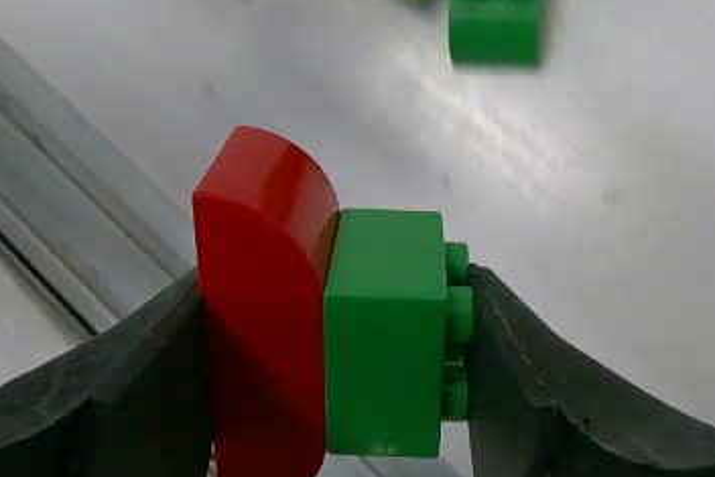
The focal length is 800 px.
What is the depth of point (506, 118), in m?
0.289
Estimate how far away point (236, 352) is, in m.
0.127
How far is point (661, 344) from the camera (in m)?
0.267
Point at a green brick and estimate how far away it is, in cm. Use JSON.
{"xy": [334, 315], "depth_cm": 12.3}
